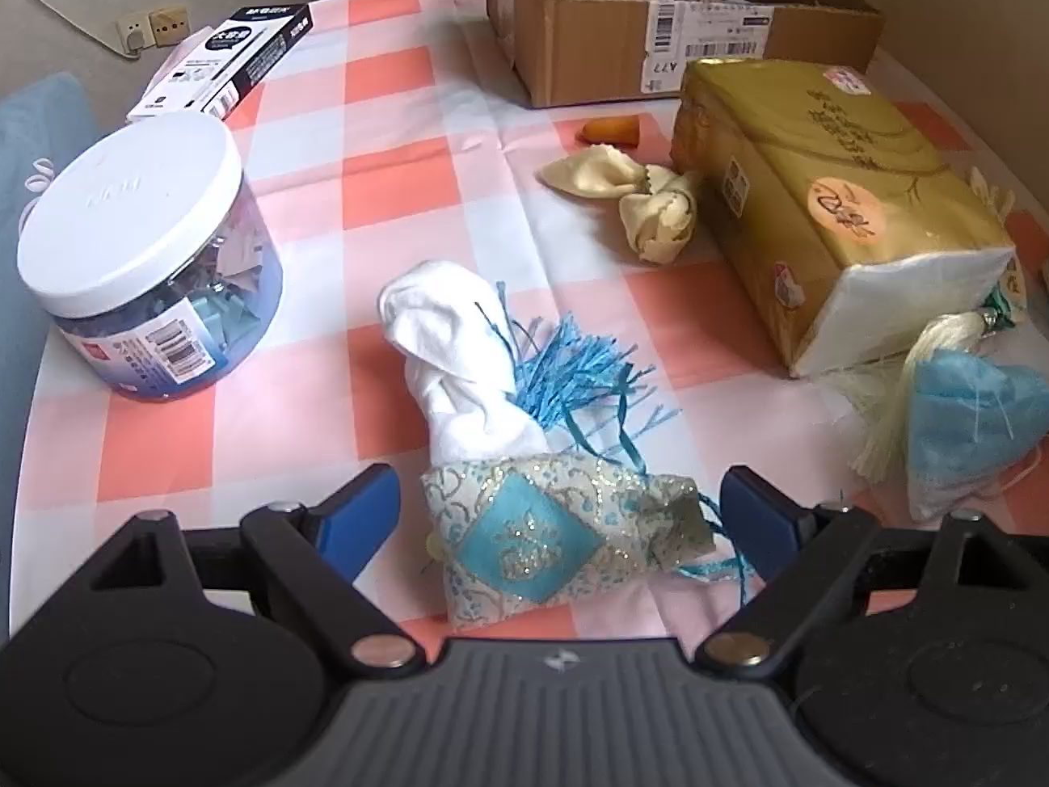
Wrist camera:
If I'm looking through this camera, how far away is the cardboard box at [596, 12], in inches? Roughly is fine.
Roughly 10 inches.
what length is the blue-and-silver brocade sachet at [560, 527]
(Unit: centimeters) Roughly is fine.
Roughly 6 centimeters.
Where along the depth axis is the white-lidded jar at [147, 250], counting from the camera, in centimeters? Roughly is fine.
Roughly 15 centimeters.
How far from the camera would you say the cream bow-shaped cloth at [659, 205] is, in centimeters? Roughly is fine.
Roughly 23 centimeters.
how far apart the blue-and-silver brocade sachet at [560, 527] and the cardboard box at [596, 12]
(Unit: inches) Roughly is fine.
Roughly 9 inches.
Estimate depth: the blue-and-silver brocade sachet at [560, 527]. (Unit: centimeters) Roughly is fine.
Roughly 14 centimeters.
